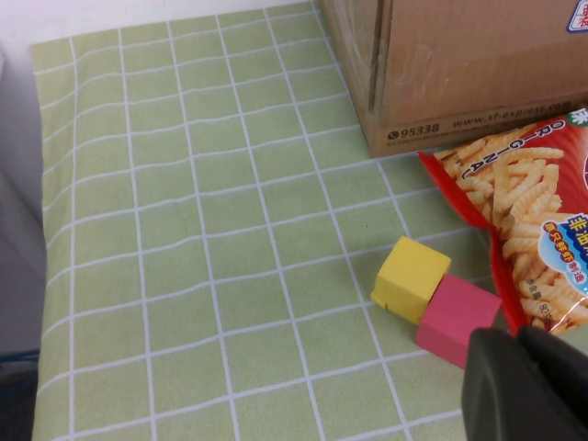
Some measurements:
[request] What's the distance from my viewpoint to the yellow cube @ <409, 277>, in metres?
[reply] ~0.341 m
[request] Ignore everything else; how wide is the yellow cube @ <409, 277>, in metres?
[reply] ~0.035 m
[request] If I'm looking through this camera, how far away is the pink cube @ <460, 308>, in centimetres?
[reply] ~32.6 cm
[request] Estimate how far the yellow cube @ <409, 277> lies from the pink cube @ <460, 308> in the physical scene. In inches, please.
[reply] ~1.4 in
